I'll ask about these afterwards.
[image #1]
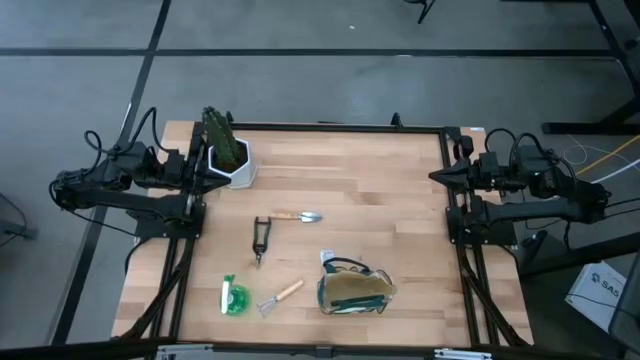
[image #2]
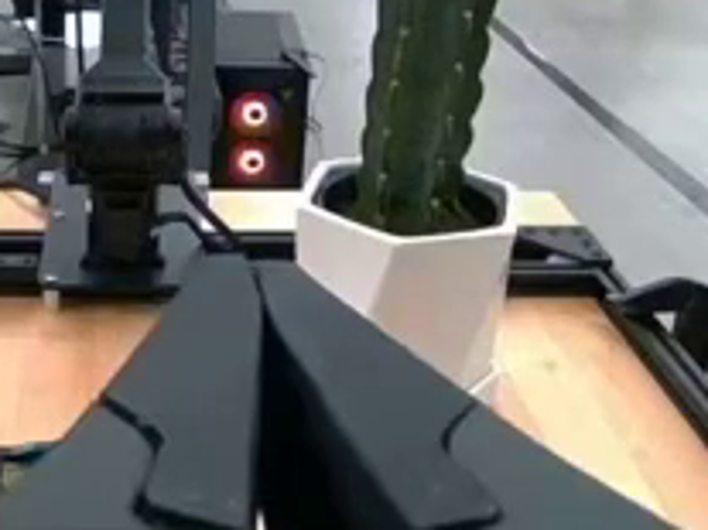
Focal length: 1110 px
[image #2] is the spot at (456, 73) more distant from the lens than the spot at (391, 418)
Yes.
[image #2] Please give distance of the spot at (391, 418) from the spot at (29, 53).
351.9 centimetres.
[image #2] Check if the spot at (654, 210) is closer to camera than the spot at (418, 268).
No.
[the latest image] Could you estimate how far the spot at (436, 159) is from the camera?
67.2 centimetres.
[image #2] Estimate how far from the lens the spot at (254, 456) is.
7.8 centimetres.
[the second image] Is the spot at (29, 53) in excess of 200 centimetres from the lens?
Yes.
